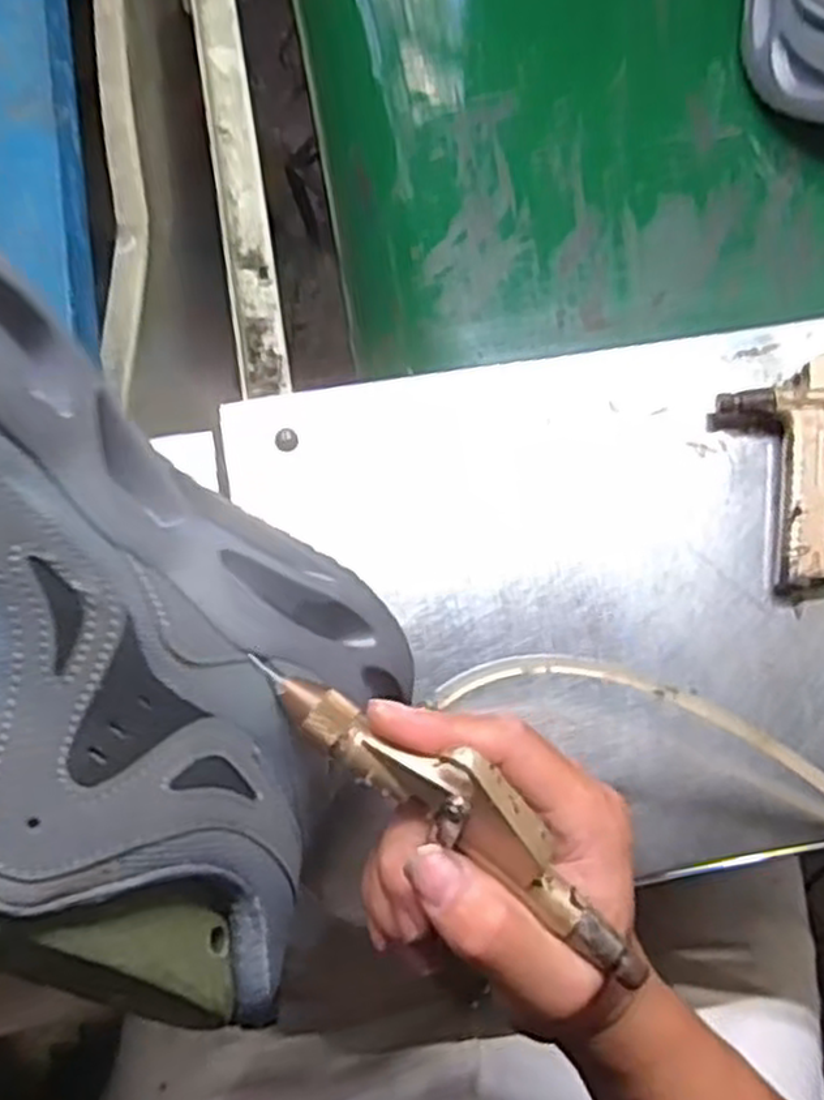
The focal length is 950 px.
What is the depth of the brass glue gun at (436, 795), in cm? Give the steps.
Opposite edges: (255, 662), (649, 970)
Real size ≈ 14.4 cm
Size in pixels = √((649 − 255)² + (970 − 662)²) = 500 px
Distance = focal length × real size / size in pixels = 950 × 14.4 / 500 = 27.4 cm
